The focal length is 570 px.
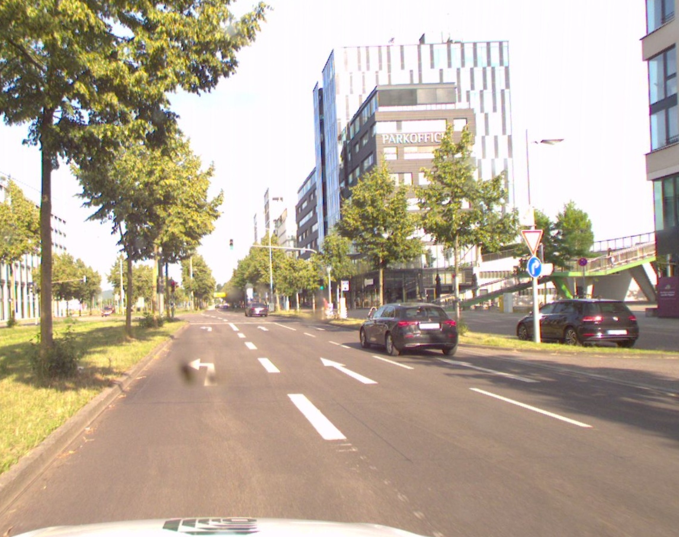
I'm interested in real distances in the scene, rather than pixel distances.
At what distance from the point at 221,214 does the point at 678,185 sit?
21772mm

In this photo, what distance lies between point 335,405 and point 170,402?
2465 mm

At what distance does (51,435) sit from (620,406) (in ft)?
25.2

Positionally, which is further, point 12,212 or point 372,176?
point 12,212

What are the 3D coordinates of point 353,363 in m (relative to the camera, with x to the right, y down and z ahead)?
(0.18, 2.29, 14.42)

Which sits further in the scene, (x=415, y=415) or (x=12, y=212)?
(x=12, y=212)

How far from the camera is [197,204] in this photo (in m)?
30.7

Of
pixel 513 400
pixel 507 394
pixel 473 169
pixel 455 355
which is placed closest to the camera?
pixel 513 400

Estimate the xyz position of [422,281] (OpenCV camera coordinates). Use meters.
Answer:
(8.82, 1.72, 73.21)

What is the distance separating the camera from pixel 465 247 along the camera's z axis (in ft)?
74.6

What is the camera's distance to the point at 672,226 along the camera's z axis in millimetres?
32057

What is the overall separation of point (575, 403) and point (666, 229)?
26.5 m

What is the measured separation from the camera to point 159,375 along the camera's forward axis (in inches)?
442

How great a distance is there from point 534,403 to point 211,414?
4686 mm

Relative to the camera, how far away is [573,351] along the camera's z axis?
17.1 m

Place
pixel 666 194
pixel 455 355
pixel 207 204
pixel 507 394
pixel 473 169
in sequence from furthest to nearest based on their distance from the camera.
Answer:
pixel 666 194 > pixel 207 204 > pixel 473 169 > pixel 455 355 > pixel 507 394

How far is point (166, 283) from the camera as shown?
3853cm

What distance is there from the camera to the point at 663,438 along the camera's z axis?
7.13 meters

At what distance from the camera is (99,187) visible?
18.2 meters

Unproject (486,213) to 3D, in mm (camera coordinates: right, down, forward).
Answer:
(4894, -1912, 22639)

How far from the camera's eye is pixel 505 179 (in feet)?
73.4

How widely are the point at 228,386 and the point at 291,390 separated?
1174 millimetres

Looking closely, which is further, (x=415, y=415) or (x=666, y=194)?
(x=666, y=194)
